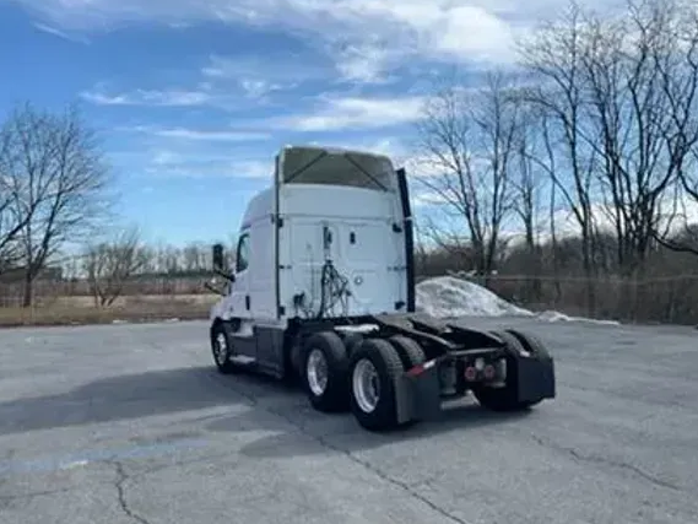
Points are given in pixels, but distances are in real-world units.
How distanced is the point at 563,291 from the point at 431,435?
23.5m

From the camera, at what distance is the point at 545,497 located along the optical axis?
5248mm

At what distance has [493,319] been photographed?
85.7 feet

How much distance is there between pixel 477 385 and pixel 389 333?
1322mm

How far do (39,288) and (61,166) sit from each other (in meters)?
9.11

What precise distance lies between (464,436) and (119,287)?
5095 centimetres

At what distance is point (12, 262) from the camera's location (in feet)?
156

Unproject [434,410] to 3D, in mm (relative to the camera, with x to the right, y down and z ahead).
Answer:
(883, 1526, 7711)

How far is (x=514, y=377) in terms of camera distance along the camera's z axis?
332 inches

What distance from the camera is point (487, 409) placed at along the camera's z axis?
8819 mm

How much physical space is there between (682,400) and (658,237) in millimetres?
28029

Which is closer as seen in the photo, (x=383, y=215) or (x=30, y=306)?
(x=383, y=215)

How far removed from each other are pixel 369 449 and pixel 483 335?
2.34 m

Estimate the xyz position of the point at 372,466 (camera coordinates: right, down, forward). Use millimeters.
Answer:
(198, 1737, 6370)

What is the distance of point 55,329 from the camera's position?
29.5 meters

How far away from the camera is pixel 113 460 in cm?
697

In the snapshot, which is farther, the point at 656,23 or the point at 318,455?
the point at 656,23

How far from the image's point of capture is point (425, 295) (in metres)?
29.4

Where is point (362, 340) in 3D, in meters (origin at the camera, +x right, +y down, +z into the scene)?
(0.16, 0.95, 9.09)

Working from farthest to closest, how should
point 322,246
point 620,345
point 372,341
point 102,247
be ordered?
point 102,247, point 620,345, point 322,246, point 372,341

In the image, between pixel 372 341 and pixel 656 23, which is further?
pixel 656 23

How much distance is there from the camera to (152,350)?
18.5m

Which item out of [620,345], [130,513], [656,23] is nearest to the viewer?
[130,513]
